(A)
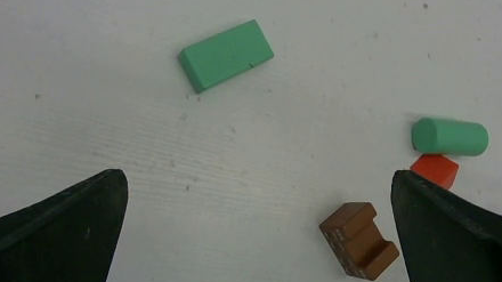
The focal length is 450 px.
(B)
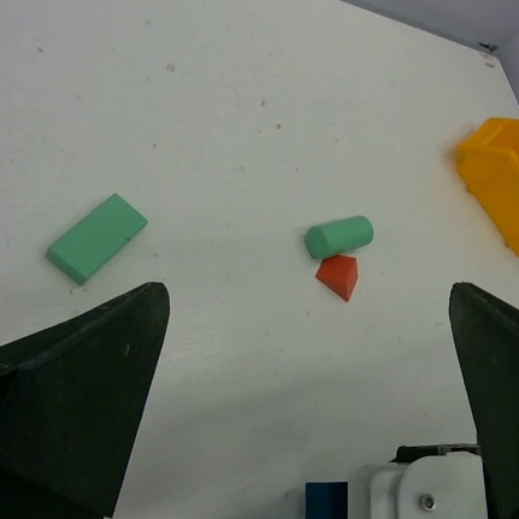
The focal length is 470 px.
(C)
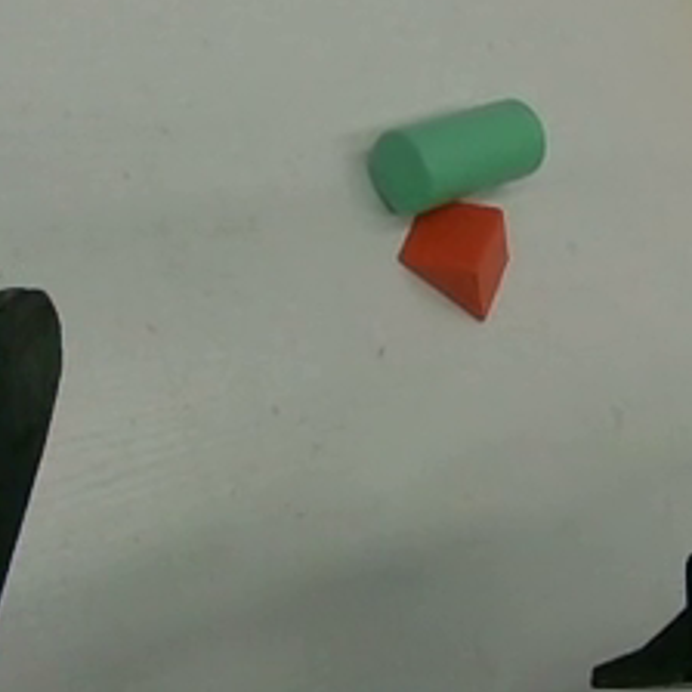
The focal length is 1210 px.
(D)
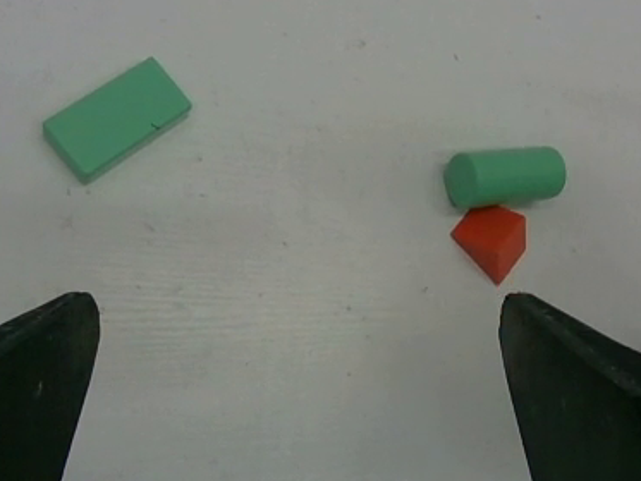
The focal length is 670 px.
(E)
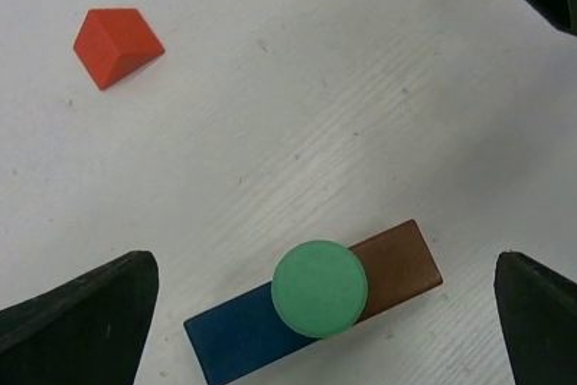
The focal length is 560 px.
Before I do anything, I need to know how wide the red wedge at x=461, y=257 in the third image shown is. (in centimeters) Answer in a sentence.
A gripper closing on the red wedge at x=461, y=257 in the third image shown needs an opening of about 3.7 cm.
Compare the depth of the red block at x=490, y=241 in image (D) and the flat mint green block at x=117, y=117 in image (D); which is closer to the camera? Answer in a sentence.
Measured from the camera, the closer of the red block at x=490, y=241 in image (D) and the flat mint green block at x=117, y=117 in image (D) is the flat mint green block.
